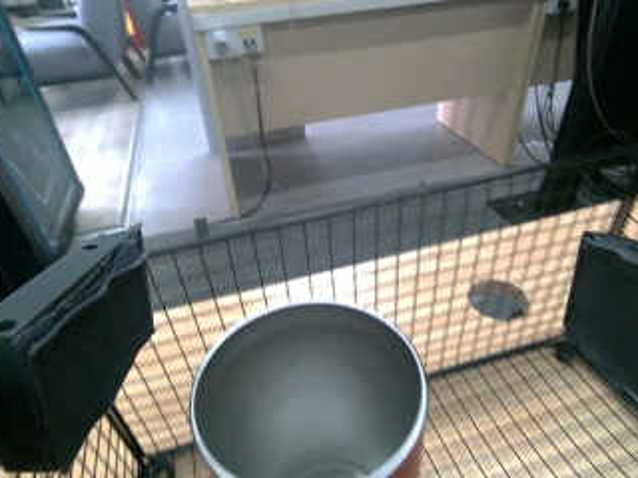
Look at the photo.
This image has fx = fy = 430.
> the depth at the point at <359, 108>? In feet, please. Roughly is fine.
5 ft
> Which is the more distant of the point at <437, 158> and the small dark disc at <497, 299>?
The point at <437, 158>
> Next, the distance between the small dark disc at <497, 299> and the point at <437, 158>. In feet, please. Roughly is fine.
5 ft
